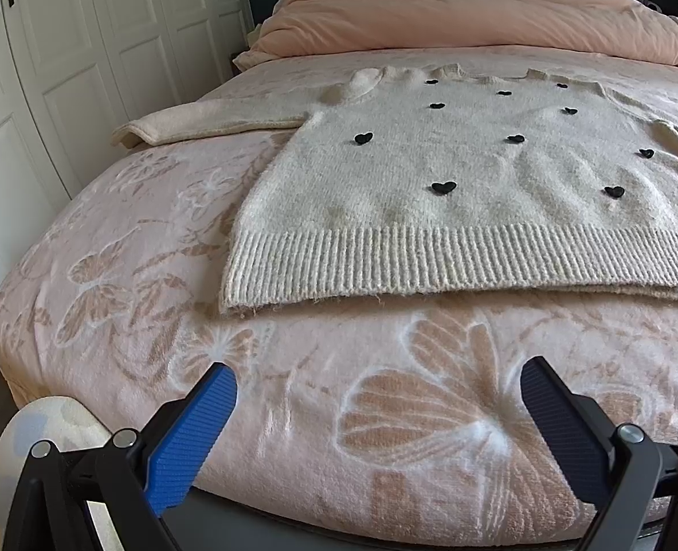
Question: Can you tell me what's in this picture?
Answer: A cream knit sweater with dark hearts lies spread on a bed with a pink butterfly-patterned blanket, with white paneled doors at the left and two gripper fingers in the foreground.

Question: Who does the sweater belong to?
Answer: I can't tell who owns it from the photo.

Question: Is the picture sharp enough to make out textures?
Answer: Yes, it is reasonably sharp, though fine details look a little smoothed.

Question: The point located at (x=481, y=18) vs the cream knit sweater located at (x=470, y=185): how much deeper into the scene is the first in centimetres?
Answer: 49.4 cm

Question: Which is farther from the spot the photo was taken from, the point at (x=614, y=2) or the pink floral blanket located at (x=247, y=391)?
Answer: The point at (x=614, y=2)

